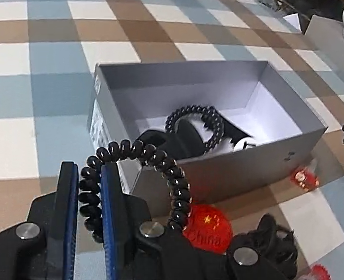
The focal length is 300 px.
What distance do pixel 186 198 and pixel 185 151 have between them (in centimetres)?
8.8

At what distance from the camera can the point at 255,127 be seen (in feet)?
1.061

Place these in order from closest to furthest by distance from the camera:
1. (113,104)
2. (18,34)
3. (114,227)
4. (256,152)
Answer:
(114,227), (113,104), (256,152), (18,34)

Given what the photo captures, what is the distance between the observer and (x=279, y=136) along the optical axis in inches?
11.78

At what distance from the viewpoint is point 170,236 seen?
81 millimetres

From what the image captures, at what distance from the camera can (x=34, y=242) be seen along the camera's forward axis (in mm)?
72

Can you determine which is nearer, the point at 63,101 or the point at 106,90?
the point at 106,90

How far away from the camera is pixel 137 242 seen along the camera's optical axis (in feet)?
0.262

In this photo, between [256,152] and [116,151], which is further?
[256,152]

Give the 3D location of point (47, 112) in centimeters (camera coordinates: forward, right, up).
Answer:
(25.2, -11.0, 2.3)

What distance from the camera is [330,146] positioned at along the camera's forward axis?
0.346 meters

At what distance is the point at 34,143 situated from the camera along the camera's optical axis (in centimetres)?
22.6

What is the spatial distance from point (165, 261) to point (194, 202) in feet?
0.510

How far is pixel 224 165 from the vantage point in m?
0.199

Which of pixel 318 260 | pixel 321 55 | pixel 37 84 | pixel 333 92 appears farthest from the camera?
pixel 321 55

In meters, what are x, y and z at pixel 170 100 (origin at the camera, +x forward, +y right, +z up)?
(0.277, -0.002, 0.036)

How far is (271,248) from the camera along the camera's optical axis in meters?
0.191

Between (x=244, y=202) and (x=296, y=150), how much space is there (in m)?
0.062

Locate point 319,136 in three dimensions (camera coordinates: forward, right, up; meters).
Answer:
(0.253, 0.136, -0.002)

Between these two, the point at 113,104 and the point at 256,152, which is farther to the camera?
the point at 256,152

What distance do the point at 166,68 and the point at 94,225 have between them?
0.158 m

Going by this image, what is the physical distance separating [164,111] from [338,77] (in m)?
0.403

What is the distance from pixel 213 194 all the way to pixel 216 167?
0.039m
